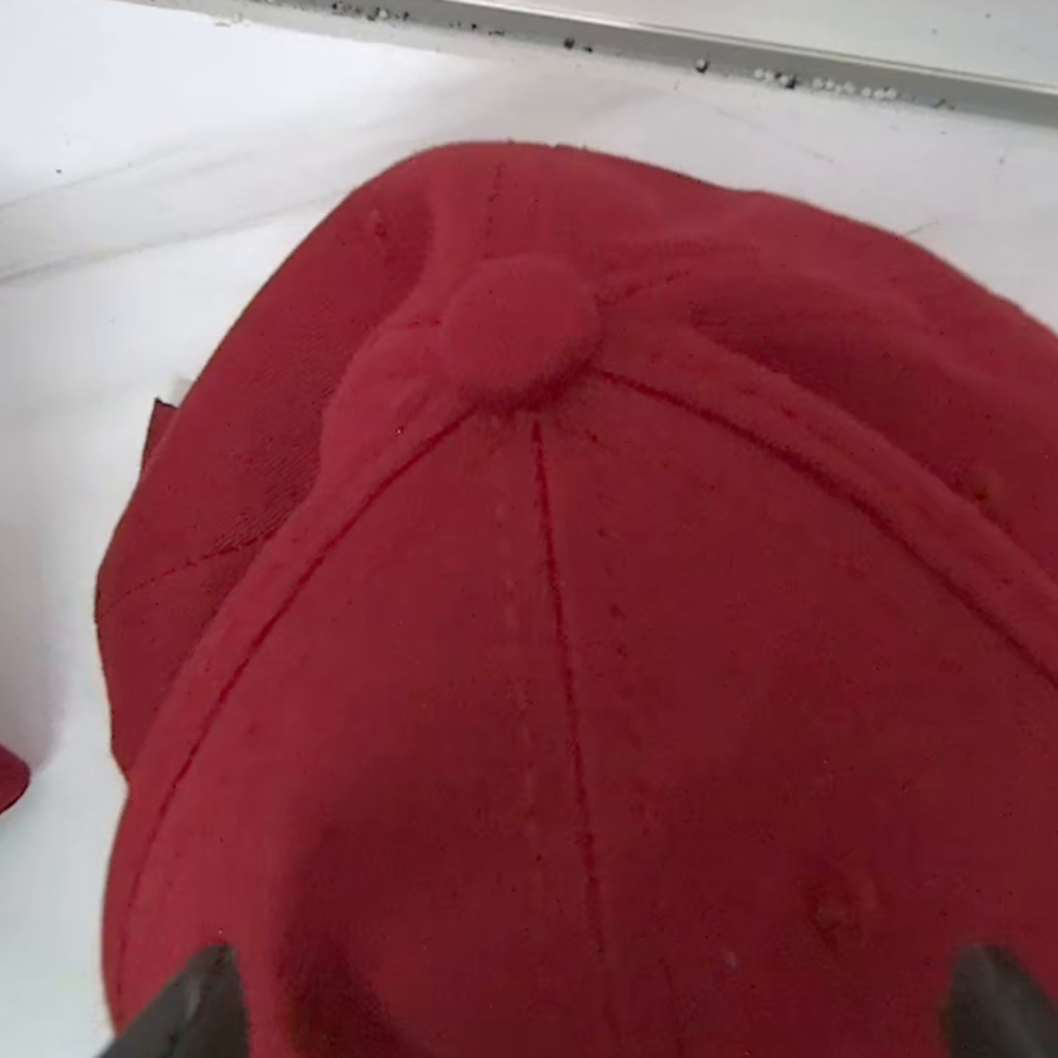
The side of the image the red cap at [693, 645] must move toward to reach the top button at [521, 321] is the left.
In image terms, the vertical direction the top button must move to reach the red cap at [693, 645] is down.
